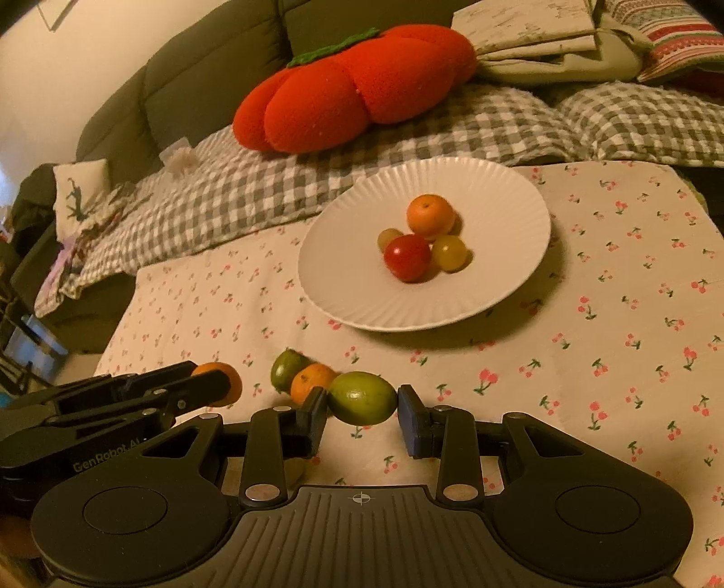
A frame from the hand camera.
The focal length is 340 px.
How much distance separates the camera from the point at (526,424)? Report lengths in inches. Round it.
3
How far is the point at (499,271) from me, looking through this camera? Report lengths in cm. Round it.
22
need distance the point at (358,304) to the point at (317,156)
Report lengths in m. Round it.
0.25
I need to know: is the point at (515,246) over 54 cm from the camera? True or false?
false
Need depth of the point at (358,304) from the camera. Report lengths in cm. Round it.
25
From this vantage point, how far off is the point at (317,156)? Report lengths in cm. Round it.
39
